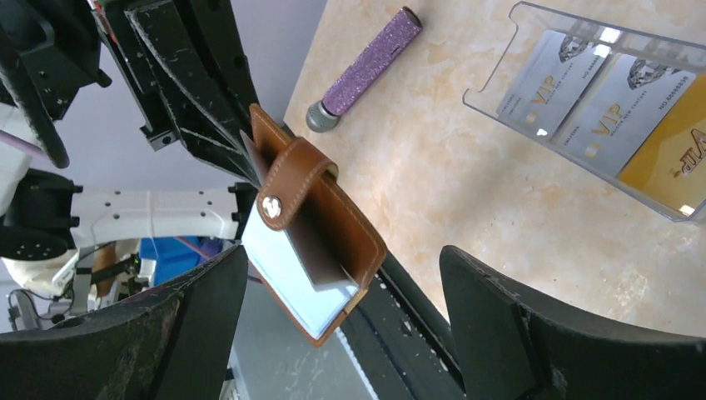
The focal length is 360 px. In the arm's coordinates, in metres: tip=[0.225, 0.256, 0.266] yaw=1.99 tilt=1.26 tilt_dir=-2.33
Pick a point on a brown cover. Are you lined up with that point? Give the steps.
Brown cover: pixel (300, 181)
Going straight down, the gripper lands at: (382, 254)
Offset right in the image ≈ -0.010 m
Offset up in the image ≈ 0.030 m
Image right, in the arm's axes = (cos(yaw), sin(yaw)) = (cos(1.99), sin(1.99)) = (-0.407, 0.913)
Image up, in the arm's axes = (-sin(yaw), cos(yaw)) = (-0.913, -0.407)
Move = offset right × image right + offset up × image up = -0.010 × (-0.407, 0.913) + 0.030 × (-0.913, -0.407) = (-0.023, -0.021) m
Goal = tip + move = (0.225, 0.256) + (-0.023, -0.021) = (0.202, 0.235) m
Length of the move = √((-0.023)² + (-0.021)²) = 0.031 m
Lined up (within 0.02 m)? 0.031 ≥ 0.02, so no
